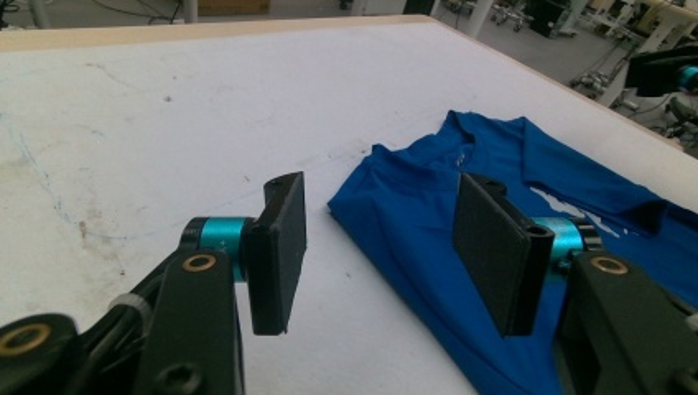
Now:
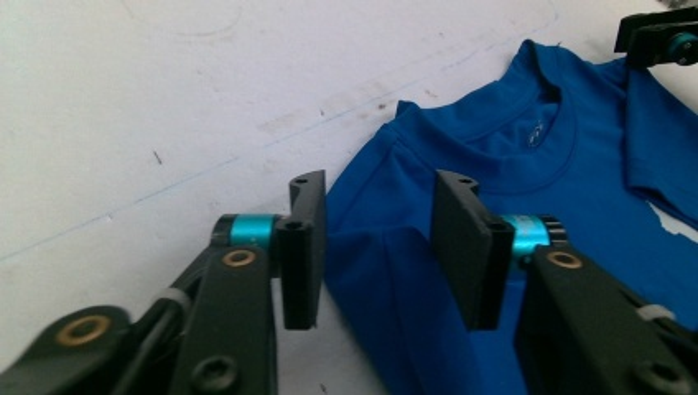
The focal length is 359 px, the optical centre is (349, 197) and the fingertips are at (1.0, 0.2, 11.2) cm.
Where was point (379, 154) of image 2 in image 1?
[364, 171]
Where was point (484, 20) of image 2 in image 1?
[423, 102]
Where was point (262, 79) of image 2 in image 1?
[294, 141]
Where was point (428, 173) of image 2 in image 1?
[394, 180]
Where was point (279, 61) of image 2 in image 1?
[301, 132]
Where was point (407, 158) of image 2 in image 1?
[380, 171]
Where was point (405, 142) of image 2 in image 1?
[378, 163]
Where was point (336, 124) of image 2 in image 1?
[338, 161]
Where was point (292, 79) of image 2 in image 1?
[310, 140]
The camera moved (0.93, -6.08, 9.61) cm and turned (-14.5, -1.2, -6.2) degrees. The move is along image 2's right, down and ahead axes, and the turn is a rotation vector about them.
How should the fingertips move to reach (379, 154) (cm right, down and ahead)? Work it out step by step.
Same point in image 1: (364, 171)
Lens distortion: small
Without the rotation = (364, 171) rotated by (14.5, 1.2, 6.2) degrees = (381, 78)
Parallax in y = 78 - 154 = -76 px
Pixels from centre = 78 - 197 = -119 px
Depth = (focal length · move down - pixels from centre · move ahead) / parallax = (359 · (-6.08) - (-119) · 9.61) / (-76) = (-2182.72 - (-1143.59)) / (-76) = -1039.13 / (-76) = 13.7 cm
Right of the camera = (x - centre x) · depth / focal length = (379 - 349) · 13.7 / 359 = 1.1 cm
Down from the camera = (y - centre y) · depth / focal length = (154 - 197) · 13.7 / 359 = -1.6 cm
From the fingertips = (right, down, depth) - fingertips = (1.1, -1.6, 13.7) - (1.0, 0.2, 11.2) = (0.1, -1.8, 2.5) cm
If I closed now, would that point be between the fingertips? no
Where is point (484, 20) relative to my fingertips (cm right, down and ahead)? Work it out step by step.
Same point in image 1: (423, 102)
Lens distortion: small
Without the rotation = (423, 102) rotated by (14.5, 1.2, 6.2) degrees = (455, 5)
Parallax in x = 455 - 484 = -29 px
Pixels from centre = 455 - 349 = 106 px
Depth = (focal length · move right - pixels from centre · move ahead) / parallax = (359 · 0.93 - 106 · 9.61) / (-29) = (333.87 - 1018.66) / (-29) = -684.79 / (-29) = 23.6 cm
Right of the camera = (x - centre x) · depth / focal length = (484 - 349) · 23.6 / 359 = 8.9 cm
Down from the camera = (y - centre y) · depth / focal length = (20 - 197) · 23.6 / 359 = -11.6 cm
From the fingertips = (right, down, depth) - fingertips = (8.9, -11.6, 23.6) - (1.0, 0.2, 11.2) = (7.9, -11.8, 12.4) cm
If I closed now, would that point be between the fingertips? no
